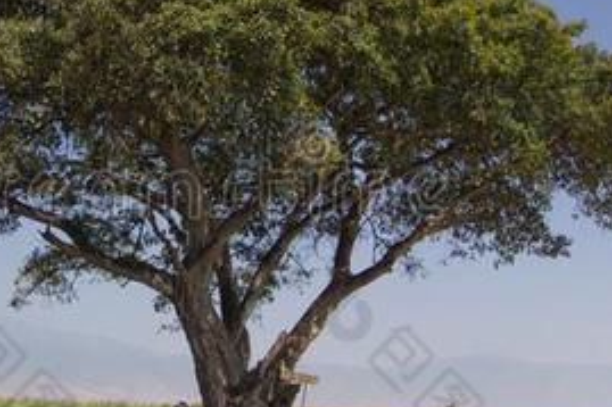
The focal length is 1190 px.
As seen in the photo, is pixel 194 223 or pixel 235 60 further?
pixel 194 223

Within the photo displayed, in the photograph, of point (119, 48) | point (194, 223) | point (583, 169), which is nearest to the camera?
point (119, 48)

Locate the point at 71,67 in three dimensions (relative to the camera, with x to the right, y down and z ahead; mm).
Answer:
(-4643, -2708, 23229)

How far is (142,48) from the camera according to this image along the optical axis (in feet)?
73.6

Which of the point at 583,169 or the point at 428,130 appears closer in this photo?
the point at 428,130

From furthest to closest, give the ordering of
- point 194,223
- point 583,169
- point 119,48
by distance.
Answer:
point 583,169, point 194,223, point 119,48

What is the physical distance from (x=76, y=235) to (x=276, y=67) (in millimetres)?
8379

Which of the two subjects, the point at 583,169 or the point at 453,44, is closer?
the point at 453,44

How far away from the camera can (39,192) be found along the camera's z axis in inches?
1090

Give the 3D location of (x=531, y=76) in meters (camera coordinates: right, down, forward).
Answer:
(5.21, -2.97, 28.02)

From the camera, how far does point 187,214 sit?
92.3 ft

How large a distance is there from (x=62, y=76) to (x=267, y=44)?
4.13m

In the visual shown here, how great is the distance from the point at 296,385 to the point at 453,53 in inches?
375

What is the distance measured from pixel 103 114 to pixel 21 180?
2693 mm

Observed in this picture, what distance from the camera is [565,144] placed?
109ft

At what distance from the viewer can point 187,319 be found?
29.1m

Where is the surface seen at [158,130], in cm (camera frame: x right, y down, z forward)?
(-330, -163, 2634)

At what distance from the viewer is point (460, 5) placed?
2662cm

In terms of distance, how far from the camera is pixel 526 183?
3202 centimetres

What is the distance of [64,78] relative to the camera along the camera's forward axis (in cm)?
2335

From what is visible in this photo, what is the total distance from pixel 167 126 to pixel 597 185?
1357 centimetres

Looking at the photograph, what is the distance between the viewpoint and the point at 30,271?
109ft

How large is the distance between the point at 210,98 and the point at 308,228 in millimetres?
10268
